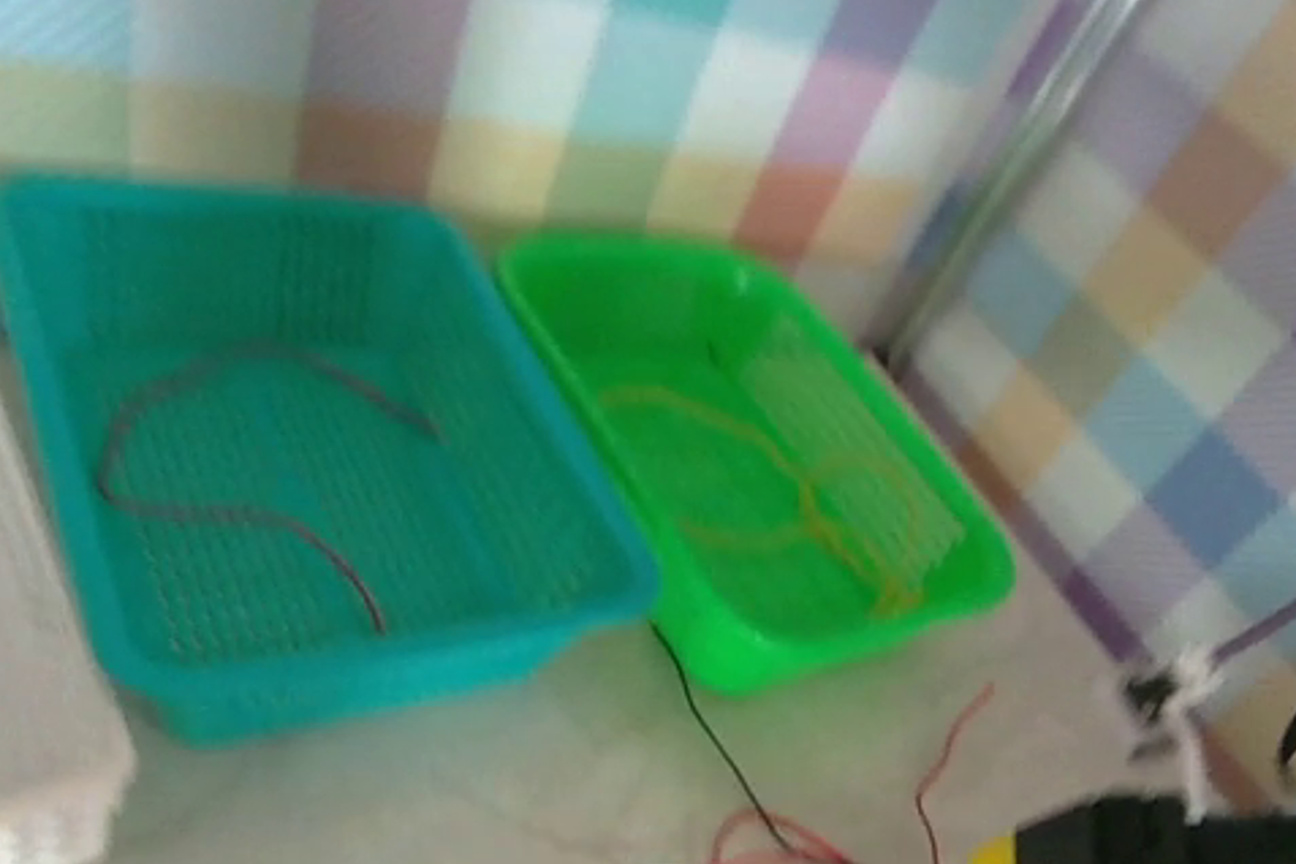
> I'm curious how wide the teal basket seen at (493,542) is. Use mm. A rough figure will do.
266 mm
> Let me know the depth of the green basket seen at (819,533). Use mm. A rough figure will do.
804 mm
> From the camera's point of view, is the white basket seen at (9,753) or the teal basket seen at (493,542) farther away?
the teal basket
